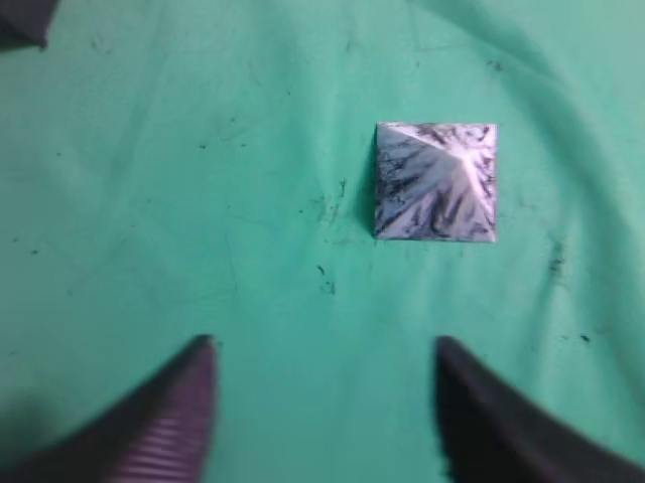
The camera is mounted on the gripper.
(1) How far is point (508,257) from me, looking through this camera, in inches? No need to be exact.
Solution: Roughly 10 inches.
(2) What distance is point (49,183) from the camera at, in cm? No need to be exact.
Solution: That's 26 centimeters.
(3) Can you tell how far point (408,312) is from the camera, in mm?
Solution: Its depth is about 251 millimeters.
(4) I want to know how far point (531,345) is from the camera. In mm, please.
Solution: It's about 249 millimeters away.
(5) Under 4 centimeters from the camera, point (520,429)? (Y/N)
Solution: N.
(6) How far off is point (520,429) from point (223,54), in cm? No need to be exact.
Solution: Straight line: 24 centimeters.
